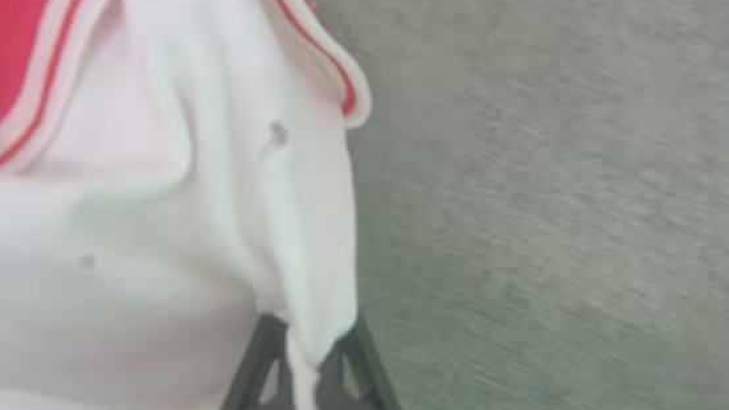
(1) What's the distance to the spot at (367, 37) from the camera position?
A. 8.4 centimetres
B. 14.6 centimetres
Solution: B
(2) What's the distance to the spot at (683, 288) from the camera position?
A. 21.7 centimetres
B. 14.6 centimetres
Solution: B
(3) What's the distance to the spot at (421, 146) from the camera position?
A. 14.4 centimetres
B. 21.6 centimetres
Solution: A
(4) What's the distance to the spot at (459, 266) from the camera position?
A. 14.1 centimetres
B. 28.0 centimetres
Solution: A
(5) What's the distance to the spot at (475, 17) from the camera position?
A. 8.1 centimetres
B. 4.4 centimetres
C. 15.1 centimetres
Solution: C
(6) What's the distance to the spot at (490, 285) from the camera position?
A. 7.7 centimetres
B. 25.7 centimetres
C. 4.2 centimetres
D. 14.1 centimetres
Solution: D
